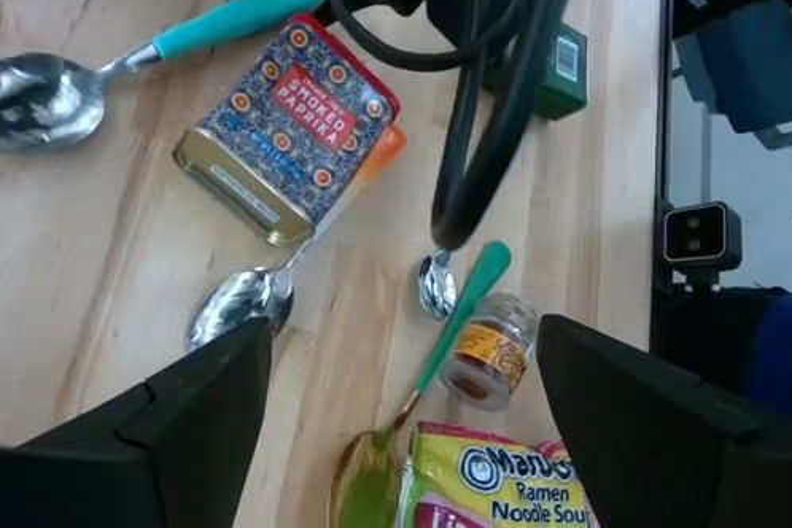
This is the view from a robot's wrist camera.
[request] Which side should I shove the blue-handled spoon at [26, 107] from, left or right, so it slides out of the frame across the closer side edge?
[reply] right
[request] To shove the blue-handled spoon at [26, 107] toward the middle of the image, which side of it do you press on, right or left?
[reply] left
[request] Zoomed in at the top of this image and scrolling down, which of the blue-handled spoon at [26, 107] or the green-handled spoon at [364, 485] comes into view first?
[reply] the blue-handled spoon
